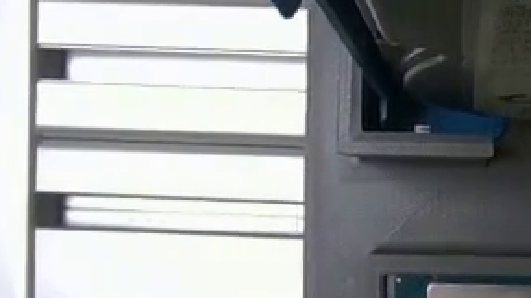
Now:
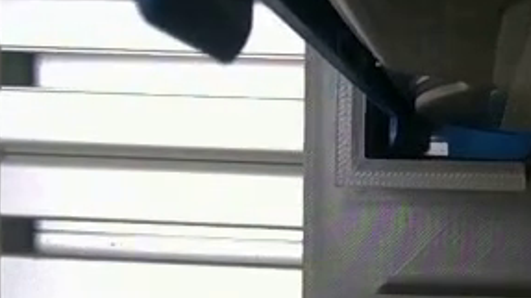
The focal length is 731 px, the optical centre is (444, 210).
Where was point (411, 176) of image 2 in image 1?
[400, 146]
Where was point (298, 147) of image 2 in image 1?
[299, 131]
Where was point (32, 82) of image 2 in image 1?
[65, 75]
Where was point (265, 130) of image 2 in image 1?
[270, 116]
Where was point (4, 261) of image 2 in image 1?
[39, 233]
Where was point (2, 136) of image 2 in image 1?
[39, 122]
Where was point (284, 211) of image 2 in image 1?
[286, 187]
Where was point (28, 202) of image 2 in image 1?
[61, 181]
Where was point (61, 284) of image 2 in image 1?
[89, 253]
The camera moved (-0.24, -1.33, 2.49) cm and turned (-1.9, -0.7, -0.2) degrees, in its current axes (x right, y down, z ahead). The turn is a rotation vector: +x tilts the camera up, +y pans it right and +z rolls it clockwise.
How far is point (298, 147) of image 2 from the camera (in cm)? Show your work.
In image 1: (299, 131)
Lens distortion: small
Corrected for the turn = (299, 131) rotated by (1.9, 0.7, 0.2) degrees = (308, 106)
Disparity in y = 106 - 147 = -41 px
Pixels from centre = 106 - 210 = -104 px
Depth = (focal length × move down - pixels from centre × move ahead) / disparity = (731 × (-1.33) - (-104) × 2.49) / (-41) = (-972.23 - (-258.96)) / (-41) = -713.27 / (-41) = 17.4 cm
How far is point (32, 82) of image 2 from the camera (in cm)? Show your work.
In image 1: (65, 75)
Lens distortion: small
Corrected for the turn = (65, 75) rotated by (1.9, 0.7, 0.2) degrees = (74, 49)
Disparity in x = 74 - 32 = 42 px
Pixels from centre = 74 - 444 = -370 px
Depth = (focal length × move right - pixels from centre × move ahead) / disparity = (731 × (-0.24) - (-370) × 2.49) / 42 = (-175.44 - (-921.3)) / 42 = 745.86 / 42 = 17.8 cm
